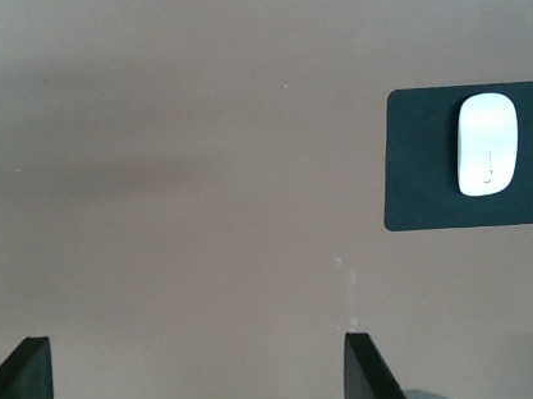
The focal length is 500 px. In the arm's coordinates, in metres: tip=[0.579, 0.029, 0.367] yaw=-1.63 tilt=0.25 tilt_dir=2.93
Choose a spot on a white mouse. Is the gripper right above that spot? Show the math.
White mouse: at (487, 122)
Where the gripper would land: (234, 99)
Error right in the image ≈ 0.255 m
Error up in the image ≈ -0.021 m
Image right, in the arm's axes = (cos(yaw), sin(yaw)) = (cos(-1.63), sin(-1.63)) = (-0.059, -0.998)
Image up, in the arm's axes = (-sin(yaw), cos(yaw)) = (0.998, -0.059)
Move = error right × image right + error up × image up = 0.255 × (-0.059, -0.998) + (-0.021) × (0.998, -0.059) = (-0.036, -0.253) m
New position = tip + move = (0.579, 0.029) + (-0.036, -0.253) = (0.543, -0.224) m
Distance to move = √((-0.036)² + (-0.253)²) = 0.256 m
Lined up (within 0.02 m)? 0.256 ≥ 0.02, so no
